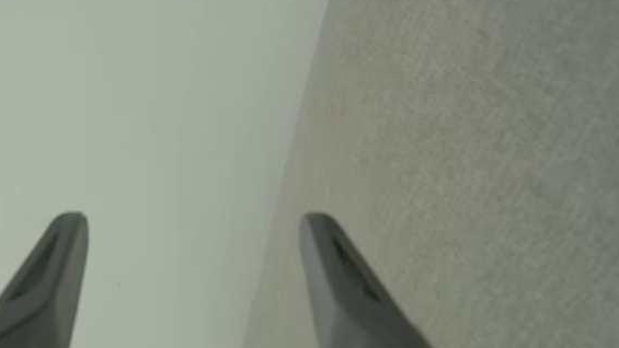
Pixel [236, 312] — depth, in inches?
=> Around 31.8 inches.
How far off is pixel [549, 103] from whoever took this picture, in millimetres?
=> 172 millimetres from the camera.
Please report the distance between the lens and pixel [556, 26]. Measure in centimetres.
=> About 17.2 centimetres from the camera.
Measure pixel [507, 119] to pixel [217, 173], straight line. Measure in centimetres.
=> Around 52.2 centimetres.
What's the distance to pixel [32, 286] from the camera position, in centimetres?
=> Pixel [32, 286] sits about 8.0 centimetres away.
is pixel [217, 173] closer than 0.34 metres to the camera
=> no
